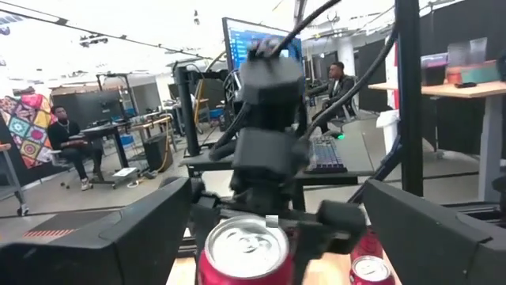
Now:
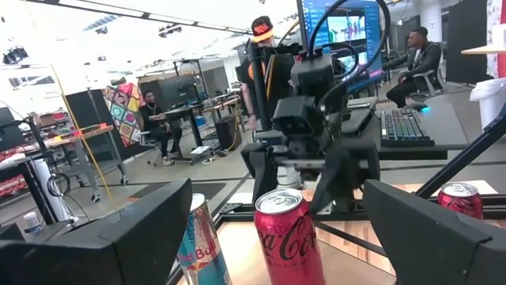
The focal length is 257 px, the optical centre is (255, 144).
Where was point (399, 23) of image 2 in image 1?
[321, 56]
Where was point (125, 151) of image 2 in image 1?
[27, 174]
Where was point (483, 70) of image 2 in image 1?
[385, 101]
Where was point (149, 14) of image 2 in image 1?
[66, 21]
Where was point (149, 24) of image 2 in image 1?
[67, 32]
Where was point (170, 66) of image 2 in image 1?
[93, 78]
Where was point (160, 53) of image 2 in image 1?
[79, 64]
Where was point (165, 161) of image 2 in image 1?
[83, 185]
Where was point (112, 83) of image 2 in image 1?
[15, 93]
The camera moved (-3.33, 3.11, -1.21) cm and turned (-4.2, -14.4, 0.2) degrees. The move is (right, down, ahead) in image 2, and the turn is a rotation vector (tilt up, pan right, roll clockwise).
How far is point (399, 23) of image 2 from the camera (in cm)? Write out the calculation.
In image 1: (321, 56)
Lens distortion: small
Without the rotation = (321, 56) rotated by (4.2, 14.4, -0.2) degrees = (399, 23)
Parallax in x = 399 − 399 = 0 px, too small to triangulate
Depth ≈ 456.5 cm
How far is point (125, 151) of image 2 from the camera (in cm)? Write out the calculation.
In image 1: (27, 174)
Lens distortion: small
Without the rotation = (27, 174) rotated by (4.2, 14.4, -0.2) degrees = (124, 152)
Parallax in x = 124 − 125 = -1 px, too small to triangulate
Depth ≈ 509.7 cm
